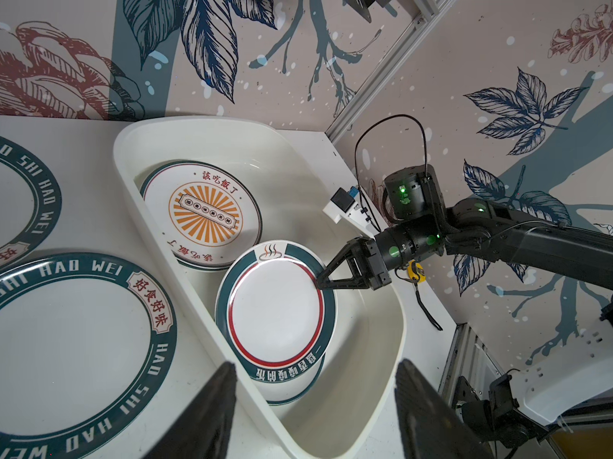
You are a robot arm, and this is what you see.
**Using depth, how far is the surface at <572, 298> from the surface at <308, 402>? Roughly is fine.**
695 millimeters

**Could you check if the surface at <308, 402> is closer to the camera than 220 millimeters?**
no

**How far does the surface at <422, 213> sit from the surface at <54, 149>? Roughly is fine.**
505 millimeters

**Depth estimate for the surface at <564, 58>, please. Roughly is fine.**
521 millimeters

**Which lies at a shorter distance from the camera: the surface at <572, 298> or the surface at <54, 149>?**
the surface at <54, 149>

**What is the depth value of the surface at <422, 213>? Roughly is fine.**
370 millimeters

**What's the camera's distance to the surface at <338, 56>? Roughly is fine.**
637 millimeters

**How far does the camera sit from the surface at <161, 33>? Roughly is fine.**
382 millimeters

